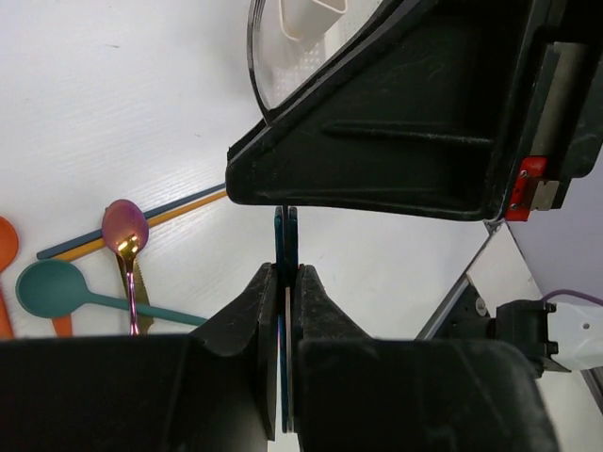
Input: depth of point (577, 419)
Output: The depth is 72.2 cm.
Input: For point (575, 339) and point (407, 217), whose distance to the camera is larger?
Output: point (407, 217)
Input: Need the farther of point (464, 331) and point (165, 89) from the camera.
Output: Farther: point (464, 331)
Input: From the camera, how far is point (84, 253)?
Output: Roughly 28.3 cm.
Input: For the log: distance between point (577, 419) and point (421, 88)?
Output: It's about 89.7 cm.
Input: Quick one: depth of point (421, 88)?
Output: Close to 10.6 cm.
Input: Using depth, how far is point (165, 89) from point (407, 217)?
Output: They're about 36.2 cm apart.
